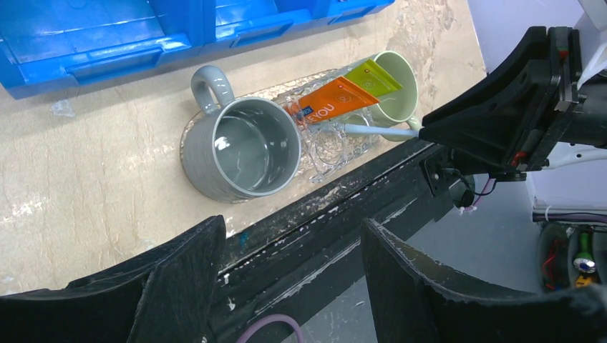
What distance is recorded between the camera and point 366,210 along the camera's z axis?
0.463 metres

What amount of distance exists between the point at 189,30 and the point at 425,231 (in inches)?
18.09

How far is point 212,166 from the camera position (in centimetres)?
26.3

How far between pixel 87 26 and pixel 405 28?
478mm

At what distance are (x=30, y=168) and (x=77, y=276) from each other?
0.334 ft

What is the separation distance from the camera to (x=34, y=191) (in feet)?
0.854

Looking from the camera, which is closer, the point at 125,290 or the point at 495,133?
the point at 125,290

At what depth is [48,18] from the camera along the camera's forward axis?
0.271 m

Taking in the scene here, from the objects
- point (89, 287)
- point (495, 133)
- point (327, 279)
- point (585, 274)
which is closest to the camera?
point (89, 287)

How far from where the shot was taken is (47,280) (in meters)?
0.261

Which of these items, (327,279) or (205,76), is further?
(327,279)

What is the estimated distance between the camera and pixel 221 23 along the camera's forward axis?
0.357 meters

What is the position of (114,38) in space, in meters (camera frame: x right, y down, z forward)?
(-0.189, -0.131, 0.298)

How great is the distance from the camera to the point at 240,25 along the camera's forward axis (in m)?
0.316

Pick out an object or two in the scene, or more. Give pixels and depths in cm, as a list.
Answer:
- counter (86, 164): 28.1 cm

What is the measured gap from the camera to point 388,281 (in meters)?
0.097

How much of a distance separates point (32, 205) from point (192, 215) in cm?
13.2

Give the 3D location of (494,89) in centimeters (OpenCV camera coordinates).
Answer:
(15.7, -7.0, 25.8)
